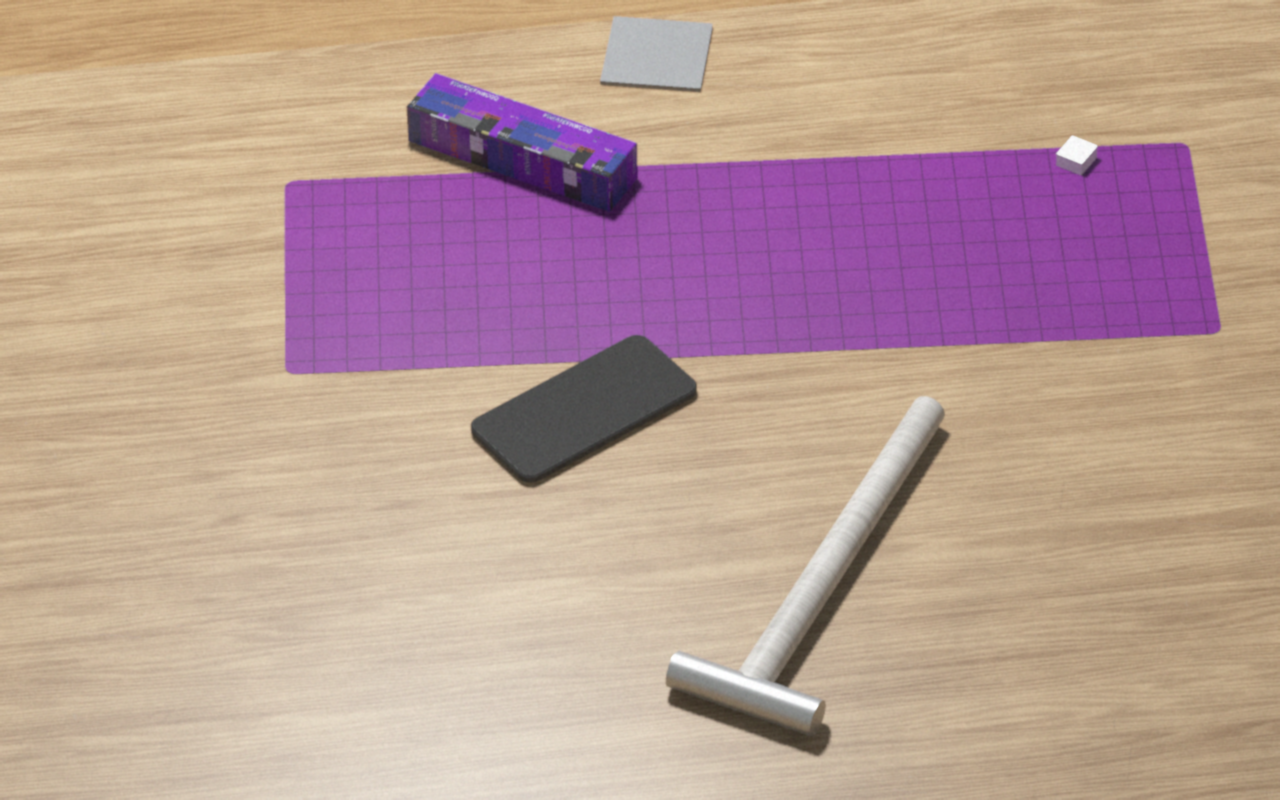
how about the tile at (x=656, y=54), is it farther than 30 ft from the camera
No.
please estimate depth for the hammer at (x=809, y=594)
Use feet.
The estimated depth of the hammer at (x=809, y=594) from the camera is 13.1 ft.
How far off is the phone at (x=583, y=408) from whoever took this picture in feet?
The camera sees the phone at (x=583, y=408) at a depth of 13.6 ft.
what is distance between the hammer at (x=809, y=594) and the phone at (x=583, y=408)
Use feet.
The hammer at (x=809, y=594) and the phone at (x=583, y=408) are 0.9 ft apart.
From the camera, how far is point (x=878, y=462) in feet?
Along the camera's viewing axis, point (x=878, y=462) is 13.4 ft out.
i need the depth for the box at (x=522, y=142)
Use feet.
Along the camera's viewing axis, the box at (x=522, y=142) is 14.2 ft out.
